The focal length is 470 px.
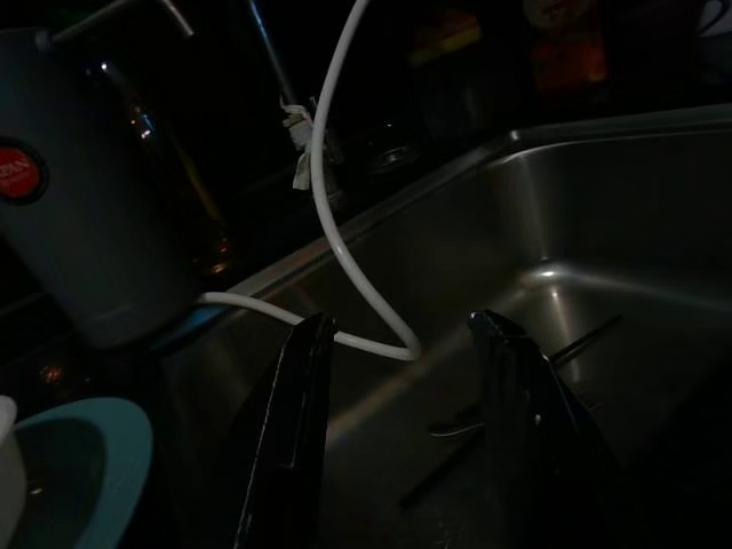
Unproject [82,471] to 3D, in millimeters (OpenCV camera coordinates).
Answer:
(-151, 106, 245)

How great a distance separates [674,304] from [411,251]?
0.963 feet

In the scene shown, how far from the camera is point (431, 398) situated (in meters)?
0.529

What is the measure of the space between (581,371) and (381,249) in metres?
0.252

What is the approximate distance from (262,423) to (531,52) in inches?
25.83

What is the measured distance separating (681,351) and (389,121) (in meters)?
0.441

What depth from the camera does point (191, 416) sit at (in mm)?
346

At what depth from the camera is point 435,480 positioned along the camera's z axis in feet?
1.428

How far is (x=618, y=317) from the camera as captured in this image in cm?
53.9

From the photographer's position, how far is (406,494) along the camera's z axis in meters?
0.432

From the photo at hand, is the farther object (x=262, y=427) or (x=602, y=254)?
(x=602, y=254)

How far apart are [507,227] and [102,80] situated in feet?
1.531

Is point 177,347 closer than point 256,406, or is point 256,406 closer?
point 256,406

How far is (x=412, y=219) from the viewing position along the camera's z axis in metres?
0.542

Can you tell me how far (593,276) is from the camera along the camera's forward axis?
0.583m

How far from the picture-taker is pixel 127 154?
39.3 cm

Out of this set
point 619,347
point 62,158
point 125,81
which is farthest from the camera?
point 619,347

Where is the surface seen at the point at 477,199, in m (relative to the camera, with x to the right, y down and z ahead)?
(0.134, -0.089, 0.579)

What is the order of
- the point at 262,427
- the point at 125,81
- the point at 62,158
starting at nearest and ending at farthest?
the point at 262,427
the point at 62,158
the point at 125,81

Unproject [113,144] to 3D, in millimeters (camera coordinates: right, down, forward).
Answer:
(-208, -103, 380)

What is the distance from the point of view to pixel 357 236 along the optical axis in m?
0.518

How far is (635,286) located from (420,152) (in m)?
0.307

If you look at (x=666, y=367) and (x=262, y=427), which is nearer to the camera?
(x=262, y=427)
